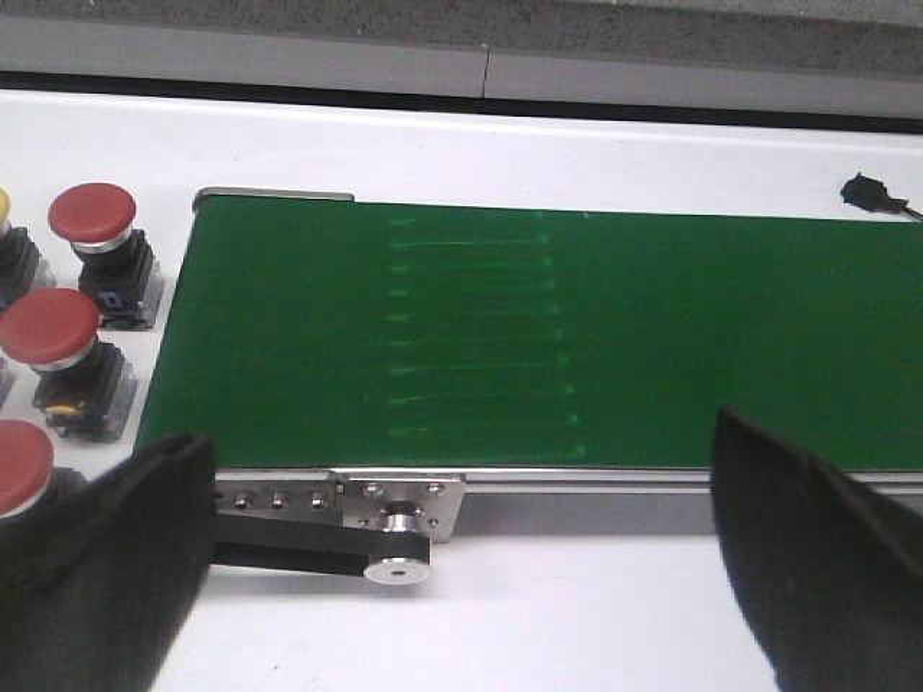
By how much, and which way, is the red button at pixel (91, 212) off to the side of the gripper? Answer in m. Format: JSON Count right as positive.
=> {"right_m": -0.173}
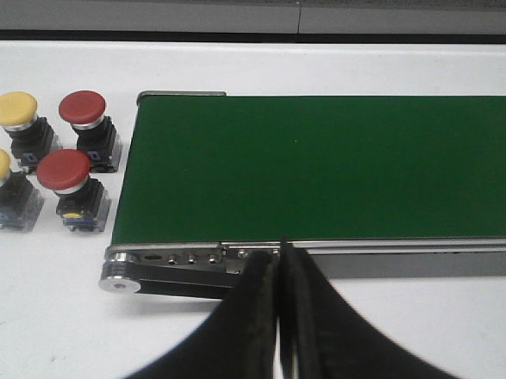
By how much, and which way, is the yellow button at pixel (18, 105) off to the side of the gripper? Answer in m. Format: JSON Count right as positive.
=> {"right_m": -0.217}
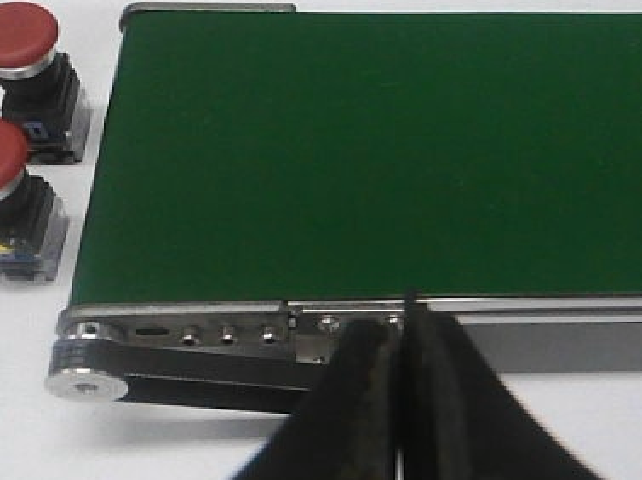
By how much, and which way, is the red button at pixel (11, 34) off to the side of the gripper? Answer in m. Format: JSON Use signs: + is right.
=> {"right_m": -0.164}
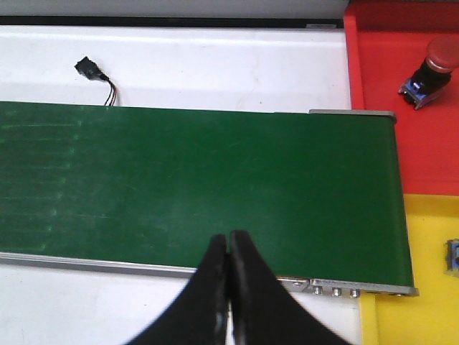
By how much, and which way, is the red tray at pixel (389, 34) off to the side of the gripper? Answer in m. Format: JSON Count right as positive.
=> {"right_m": 0.203}
